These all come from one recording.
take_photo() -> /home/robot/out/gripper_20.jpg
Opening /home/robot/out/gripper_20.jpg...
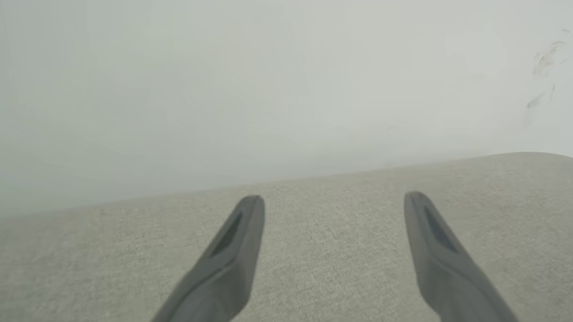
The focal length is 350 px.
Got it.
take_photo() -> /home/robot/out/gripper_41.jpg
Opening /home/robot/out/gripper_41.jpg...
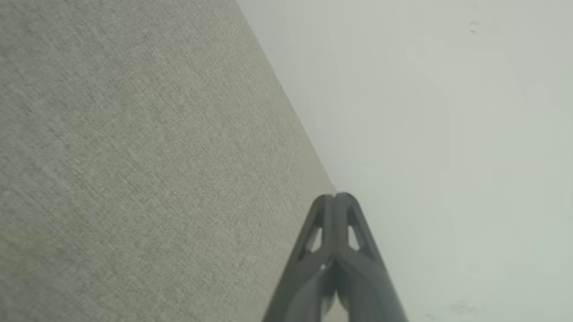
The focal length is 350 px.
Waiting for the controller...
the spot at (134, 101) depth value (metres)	0.223
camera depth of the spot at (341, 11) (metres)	0.548
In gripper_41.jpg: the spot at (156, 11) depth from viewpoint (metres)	0.265
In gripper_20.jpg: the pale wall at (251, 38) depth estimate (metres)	0.427
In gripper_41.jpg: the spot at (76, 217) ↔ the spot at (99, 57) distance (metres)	0.089
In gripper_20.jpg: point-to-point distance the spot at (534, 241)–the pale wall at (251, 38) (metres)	0.359
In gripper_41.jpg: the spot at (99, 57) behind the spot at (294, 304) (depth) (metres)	0.144
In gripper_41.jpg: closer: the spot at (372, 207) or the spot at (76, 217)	spot at (76, 217)
